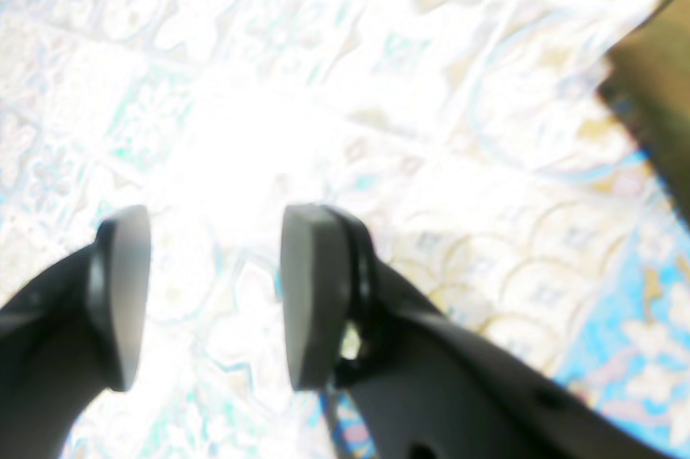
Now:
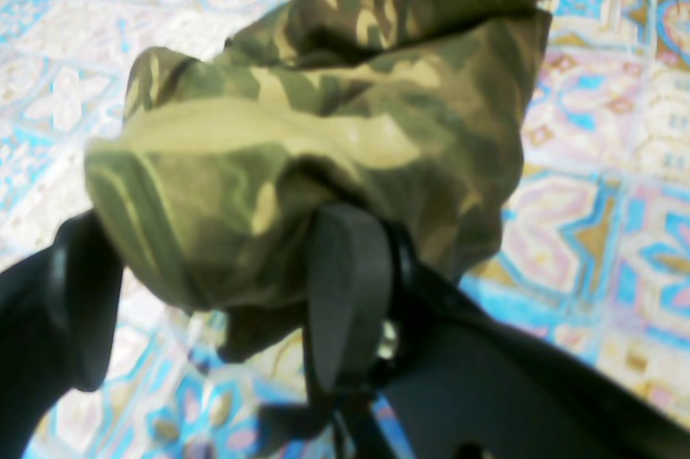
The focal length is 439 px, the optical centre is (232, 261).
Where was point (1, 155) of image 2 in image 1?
[143, 98]
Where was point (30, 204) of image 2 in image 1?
[183, 155]
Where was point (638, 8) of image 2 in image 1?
out of view
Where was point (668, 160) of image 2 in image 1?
out of view
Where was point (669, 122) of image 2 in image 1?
out of view
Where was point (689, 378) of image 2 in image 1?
out of view
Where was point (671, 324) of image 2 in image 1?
out of view
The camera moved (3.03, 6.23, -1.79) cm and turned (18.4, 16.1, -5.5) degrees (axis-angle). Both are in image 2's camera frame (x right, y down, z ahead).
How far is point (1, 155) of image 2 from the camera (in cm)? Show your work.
In image 1: (143, 98)
Lens distortion: small
Without the rotation = (143, 98) rotated by (-18.4, -16.1, 5.5) degrees = (24, 225)
Parallax in y = 225 - 155 = 70 px
Pixels from centre = 225 - 261 = -36 px
Depth = (focal length * move down - pixels from centre * move ahead) / parallax = (439 * 6.23 - (-36) * (-1.79)) / 70 = (2734.97 - 64.44) / 70 = 2670.53 / 70 = 38.2 cm
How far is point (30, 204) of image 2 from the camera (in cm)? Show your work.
In image 1: (183, 155)
Lens distortion: small
Without the rotation = (183, 155) rotated by (-18.4, -16.1, 5.5) degrees = (57, 286)
Parallax in y = 286 - 204 = 82 px
Pixels from centre = 286 - 261 = 25 px
Depth = (focal length * move down - pixels from centre * move ahead) / parallax = (439 * 6.23 - 25 * (-1.79)) / 82 = (2734.97 - (-44.75)) / 82 = 2779.72 / 82 = 33.9 cm
